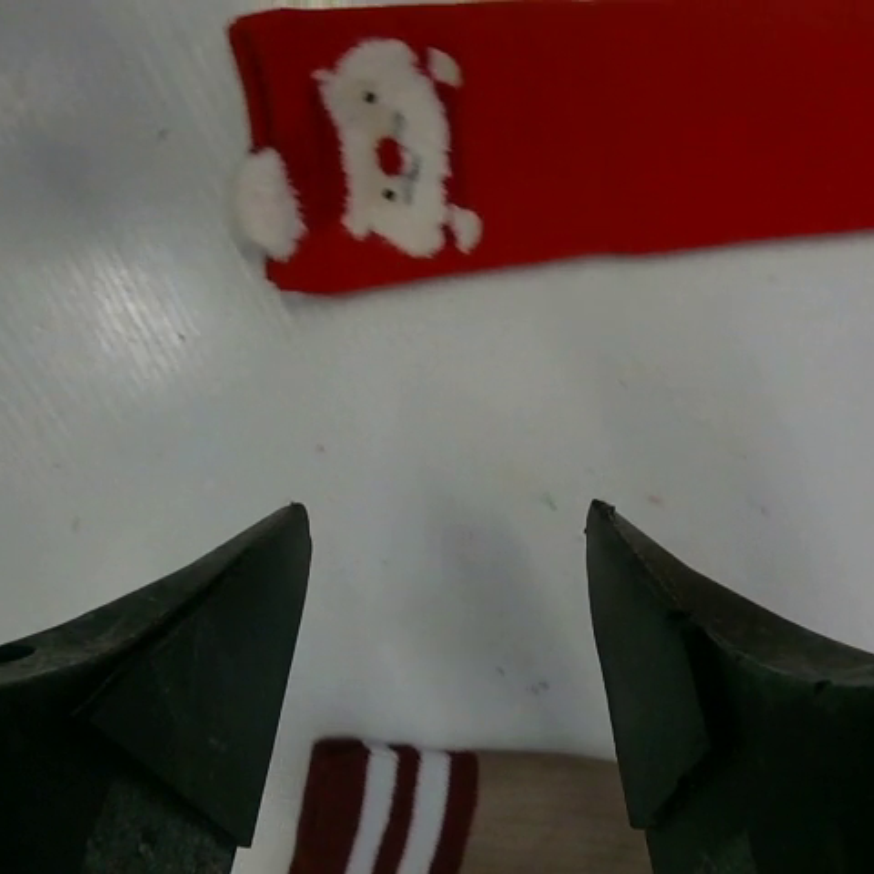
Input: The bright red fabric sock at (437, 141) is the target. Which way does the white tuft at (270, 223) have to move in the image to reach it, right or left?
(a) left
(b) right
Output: (b) right
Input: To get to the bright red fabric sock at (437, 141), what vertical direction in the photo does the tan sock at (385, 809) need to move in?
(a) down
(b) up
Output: (b) up
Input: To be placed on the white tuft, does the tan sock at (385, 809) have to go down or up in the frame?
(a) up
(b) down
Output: (a) up
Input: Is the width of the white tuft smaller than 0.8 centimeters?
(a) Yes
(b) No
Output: (b) No
